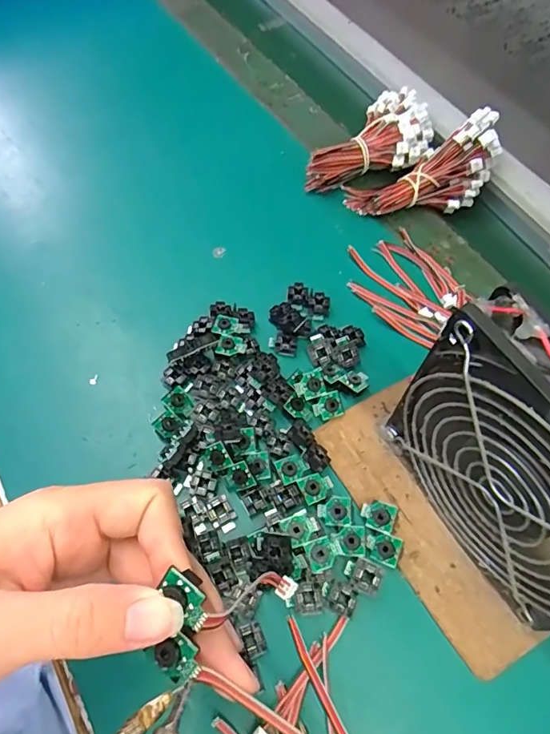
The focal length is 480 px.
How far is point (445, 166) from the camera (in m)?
0.336
